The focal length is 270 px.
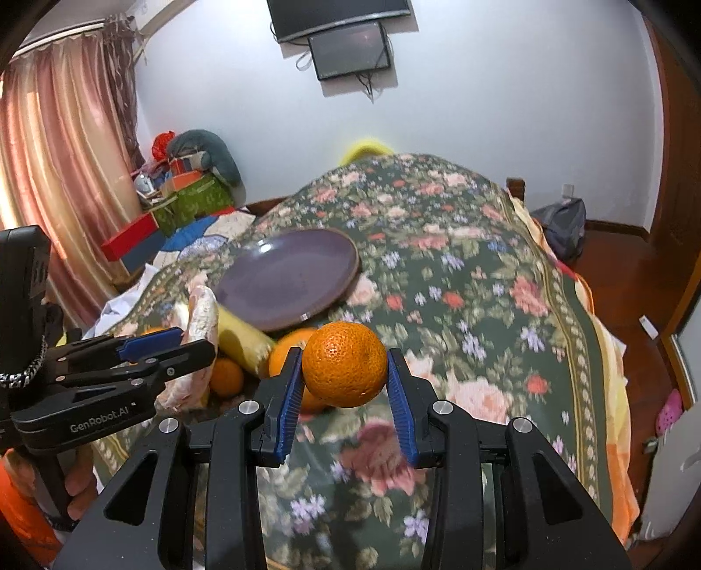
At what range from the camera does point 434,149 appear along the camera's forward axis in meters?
1.296

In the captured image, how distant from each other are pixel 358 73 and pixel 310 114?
1.244 feet

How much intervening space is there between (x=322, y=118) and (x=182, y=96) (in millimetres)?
1112

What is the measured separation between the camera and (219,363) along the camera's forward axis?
0.218 m

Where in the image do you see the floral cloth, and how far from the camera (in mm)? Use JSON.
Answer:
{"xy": [460, 285], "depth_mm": 279}

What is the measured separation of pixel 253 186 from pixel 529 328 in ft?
6.060

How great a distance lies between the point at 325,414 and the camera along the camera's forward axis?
187 millimetres

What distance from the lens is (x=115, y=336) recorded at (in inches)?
14.06

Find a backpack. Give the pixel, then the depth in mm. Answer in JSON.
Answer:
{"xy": [565, 223], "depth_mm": 990}

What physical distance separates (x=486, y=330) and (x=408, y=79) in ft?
4.689

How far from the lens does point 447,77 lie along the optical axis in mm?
1002

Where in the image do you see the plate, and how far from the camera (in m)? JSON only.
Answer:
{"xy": [288, 276], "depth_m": 0.352}

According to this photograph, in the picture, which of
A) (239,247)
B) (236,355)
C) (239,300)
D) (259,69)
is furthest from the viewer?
(259,69)

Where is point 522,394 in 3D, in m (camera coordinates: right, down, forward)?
(0.142, 0.082, 0.169)

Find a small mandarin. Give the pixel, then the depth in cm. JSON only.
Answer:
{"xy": [344, 364], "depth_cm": 10.0}

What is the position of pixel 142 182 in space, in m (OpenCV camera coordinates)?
(-1.443, -0.782, 1.448)

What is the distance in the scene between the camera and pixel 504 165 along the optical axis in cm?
122.7

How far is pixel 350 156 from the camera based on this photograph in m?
1.421

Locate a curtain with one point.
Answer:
(57, 175)

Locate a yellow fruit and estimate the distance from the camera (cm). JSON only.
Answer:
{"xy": [241, 337], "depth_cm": 22.9}

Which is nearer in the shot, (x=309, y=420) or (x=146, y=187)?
(x=309, y=420)

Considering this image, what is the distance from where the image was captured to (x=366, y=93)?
46.25 inches

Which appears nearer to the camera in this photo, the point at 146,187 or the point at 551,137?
the point at 551,137
